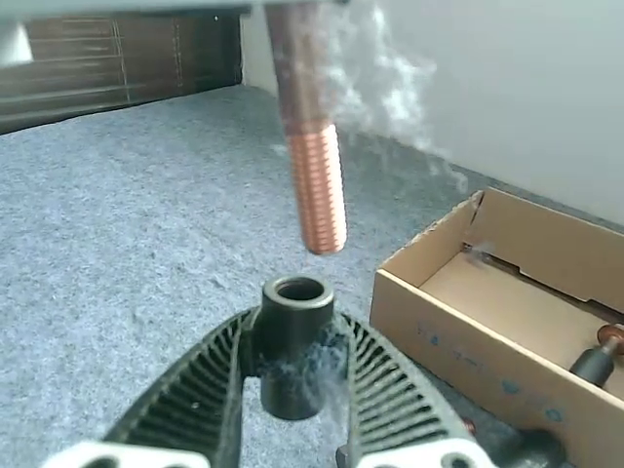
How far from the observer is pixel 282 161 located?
0.51 meters

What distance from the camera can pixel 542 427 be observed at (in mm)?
222

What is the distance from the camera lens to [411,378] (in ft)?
0.31

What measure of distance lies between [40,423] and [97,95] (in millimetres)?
503

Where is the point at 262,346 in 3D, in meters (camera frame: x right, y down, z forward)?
(-0.015, 0.028, 0.111)

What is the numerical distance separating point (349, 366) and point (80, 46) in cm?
62.3

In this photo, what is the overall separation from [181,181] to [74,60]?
267mm

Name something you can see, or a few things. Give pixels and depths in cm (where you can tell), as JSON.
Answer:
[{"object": "dark sleeve", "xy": [294, 341], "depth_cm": 10.6}, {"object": "box", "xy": [458, 312]}]

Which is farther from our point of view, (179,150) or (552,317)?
(179,150)

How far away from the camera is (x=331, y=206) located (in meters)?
0.09

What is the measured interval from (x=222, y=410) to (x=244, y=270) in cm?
25.5

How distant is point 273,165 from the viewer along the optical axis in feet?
1.63

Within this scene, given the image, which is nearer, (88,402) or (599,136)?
(88,402)

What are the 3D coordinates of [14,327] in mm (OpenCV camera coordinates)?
(-198, 59, 282)

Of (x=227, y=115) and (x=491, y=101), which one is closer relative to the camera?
(x=491, y=101)

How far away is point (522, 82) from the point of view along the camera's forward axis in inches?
17.19

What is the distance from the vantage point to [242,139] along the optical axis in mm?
556

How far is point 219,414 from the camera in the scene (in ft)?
0.28
